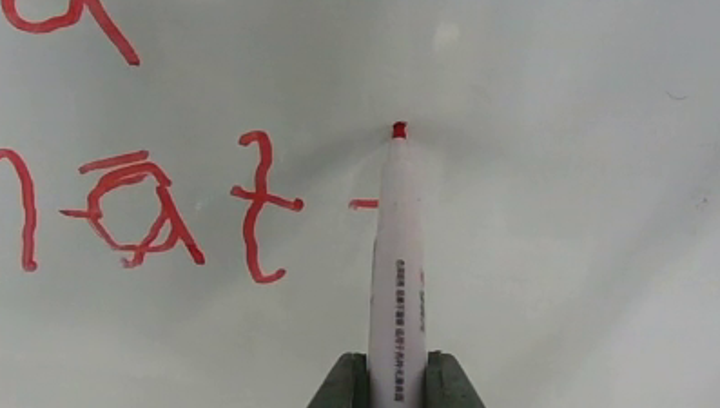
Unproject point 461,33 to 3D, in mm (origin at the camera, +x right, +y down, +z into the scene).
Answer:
(21, -35, 166)

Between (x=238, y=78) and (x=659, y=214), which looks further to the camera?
(x=659, y=214)

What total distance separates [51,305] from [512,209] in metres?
0.132

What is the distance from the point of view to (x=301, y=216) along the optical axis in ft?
0.656

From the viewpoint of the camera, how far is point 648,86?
17.4 cm

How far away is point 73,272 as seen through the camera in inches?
8.51

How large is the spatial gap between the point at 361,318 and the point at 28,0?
0.382 feet

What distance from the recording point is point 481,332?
0.753 ft

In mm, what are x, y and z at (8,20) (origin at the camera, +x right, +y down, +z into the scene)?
(-71, -37, 167)

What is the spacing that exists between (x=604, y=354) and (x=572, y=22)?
0.378ft

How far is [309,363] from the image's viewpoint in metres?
0.241

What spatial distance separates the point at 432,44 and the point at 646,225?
0.078 meters

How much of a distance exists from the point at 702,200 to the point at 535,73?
0.199 feet

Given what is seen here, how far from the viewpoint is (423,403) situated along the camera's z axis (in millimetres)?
118

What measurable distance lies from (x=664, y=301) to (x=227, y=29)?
0.142 meters

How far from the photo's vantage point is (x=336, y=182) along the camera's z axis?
0.632ft

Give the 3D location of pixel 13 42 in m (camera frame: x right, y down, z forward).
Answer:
(-0.072, -0.033, 0.170)

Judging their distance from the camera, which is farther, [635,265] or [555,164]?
[635,265]

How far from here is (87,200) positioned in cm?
19.9

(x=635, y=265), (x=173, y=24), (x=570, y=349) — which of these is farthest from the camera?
(x=570, y=349)

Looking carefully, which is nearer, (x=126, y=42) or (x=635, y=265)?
(x=126, y=42)

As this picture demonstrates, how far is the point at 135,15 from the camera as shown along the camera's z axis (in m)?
0.165

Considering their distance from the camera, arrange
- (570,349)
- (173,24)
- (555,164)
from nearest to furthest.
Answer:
(173,24)
(555,164)
(570,349)
